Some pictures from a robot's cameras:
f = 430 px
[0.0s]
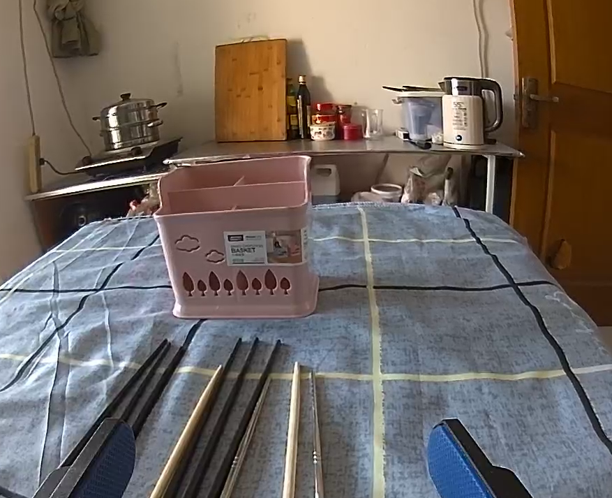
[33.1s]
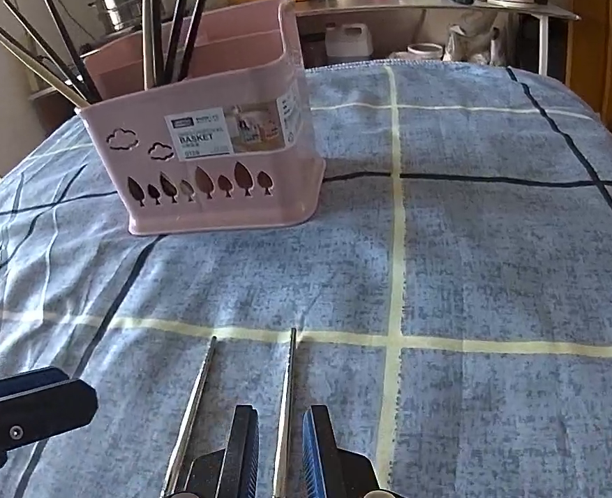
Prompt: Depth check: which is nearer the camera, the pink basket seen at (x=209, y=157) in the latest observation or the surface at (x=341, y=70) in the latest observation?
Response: Closer: the pink basket seen at (x=209, y=157) in the latest observation

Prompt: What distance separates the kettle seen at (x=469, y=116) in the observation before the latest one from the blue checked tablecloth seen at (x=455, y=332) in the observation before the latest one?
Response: ~1.11 m

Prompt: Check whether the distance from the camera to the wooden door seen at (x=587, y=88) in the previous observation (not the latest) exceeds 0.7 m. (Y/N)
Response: Y

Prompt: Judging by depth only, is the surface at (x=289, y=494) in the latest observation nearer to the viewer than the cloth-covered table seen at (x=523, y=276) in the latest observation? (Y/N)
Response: Y

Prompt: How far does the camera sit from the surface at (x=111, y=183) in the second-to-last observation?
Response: That's 1.43 m.

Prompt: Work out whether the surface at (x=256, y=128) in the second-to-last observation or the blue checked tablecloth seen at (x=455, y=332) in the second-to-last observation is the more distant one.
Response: The surface at (x=256, y=128) in the second-to-last observation sits farther back.

